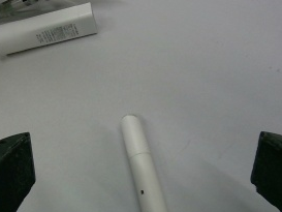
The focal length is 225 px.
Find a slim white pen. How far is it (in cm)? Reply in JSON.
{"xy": [146, 181], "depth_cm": 11.3}
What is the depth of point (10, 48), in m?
0.19
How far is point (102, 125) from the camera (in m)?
0.15
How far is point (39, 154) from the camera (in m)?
0.14
